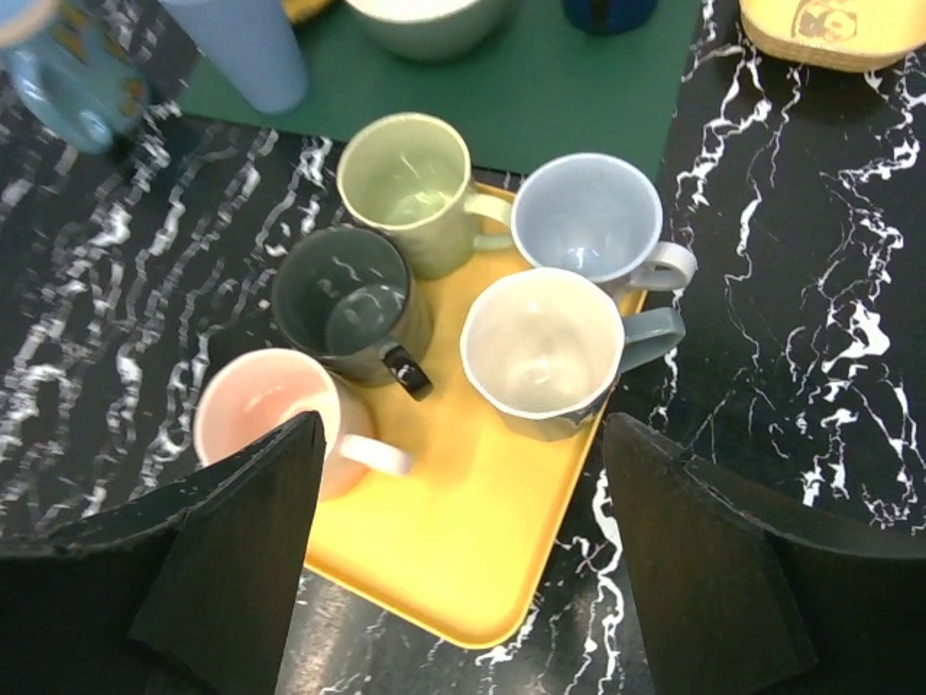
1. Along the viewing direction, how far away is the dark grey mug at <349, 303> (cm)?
41.6 cm
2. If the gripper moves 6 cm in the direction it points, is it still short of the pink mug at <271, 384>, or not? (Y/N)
Y
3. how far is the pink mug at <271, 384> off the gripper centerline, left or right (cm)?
12.0 cm to the left
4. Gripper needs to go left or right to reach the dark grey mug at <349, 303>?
left
